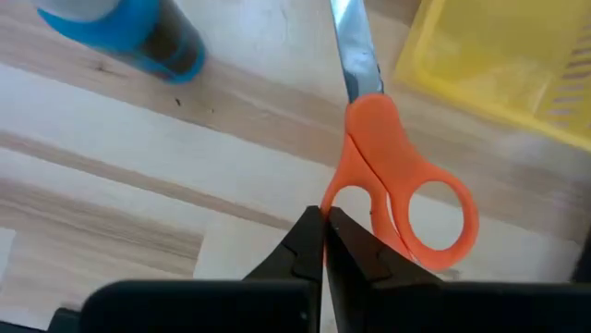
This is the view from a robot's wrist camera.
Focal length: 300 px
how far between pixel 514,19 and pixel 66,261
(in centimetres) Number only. 29.1
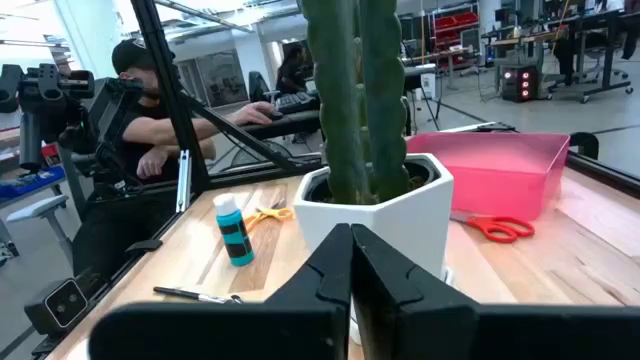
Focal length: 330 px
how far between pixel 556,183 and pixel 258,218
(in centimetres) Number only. 46.5
